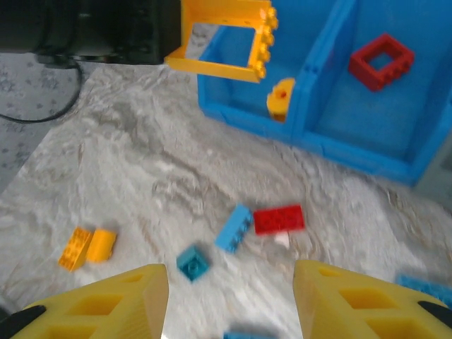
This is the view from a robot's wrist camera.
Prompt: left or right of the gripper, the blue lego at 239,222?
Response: right

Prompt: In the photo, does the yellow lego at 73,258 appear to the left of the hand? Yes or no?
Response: yes

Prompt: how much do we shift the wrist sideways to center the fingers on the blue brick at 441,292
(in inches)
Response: 9 in to the right

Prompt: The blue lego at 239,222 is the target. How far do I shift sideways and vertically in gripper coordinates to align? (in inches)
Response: 1 in to the right / 6 in down

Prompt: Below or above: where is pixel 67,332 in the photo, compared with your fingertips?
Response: below

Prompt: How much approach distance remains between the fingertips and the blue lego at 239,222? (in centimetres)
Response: 23 cm

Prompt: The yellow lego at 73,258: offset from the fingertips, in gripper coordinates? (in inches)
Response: 9 in to the left / 9 in down / 10 in forward

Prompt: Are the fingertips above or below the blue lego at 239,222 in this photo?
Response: below

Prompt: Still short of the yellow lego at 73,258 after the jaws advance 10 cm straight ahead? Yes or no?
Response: yes

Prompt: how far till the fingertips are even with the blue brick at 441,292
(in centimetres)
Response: 14 cm

